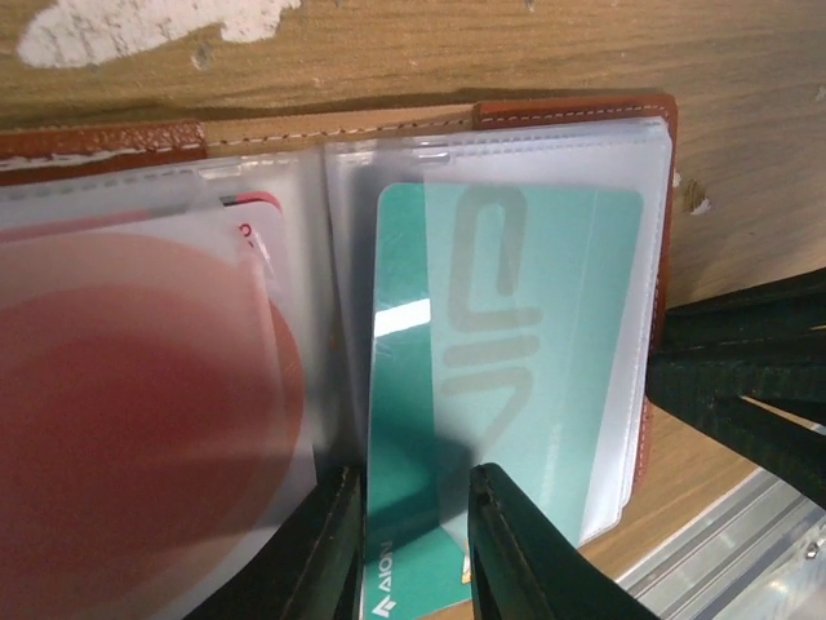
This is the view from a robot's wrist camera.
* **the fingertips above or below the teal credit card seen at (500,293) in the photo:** below
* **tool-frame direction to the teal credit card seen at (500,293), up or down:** up
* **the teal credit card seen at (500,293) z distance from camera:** 9 cm
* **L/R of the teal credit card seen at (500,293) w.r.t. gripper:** right
